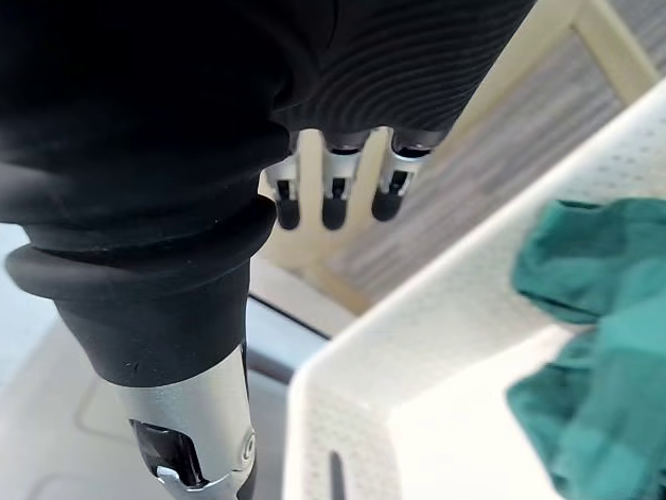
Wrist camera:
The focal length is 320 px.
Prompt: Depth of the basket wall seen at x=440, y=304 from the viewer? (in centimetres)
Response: 28.2 centimetres

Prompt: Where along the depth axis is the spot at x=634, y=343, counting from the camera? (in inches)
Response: 7.1 inches

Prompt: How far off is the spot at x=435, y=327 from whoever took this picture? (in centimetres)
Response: 29.3 centimetres

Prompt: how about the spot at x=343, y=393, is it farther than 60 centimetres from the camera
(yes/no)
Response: no

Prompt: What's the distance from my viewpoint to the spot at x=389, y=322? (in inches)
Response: 11.7 inches

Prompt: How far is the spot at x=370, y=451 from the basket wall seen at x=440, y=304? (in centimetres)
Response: 17.9 centimetres

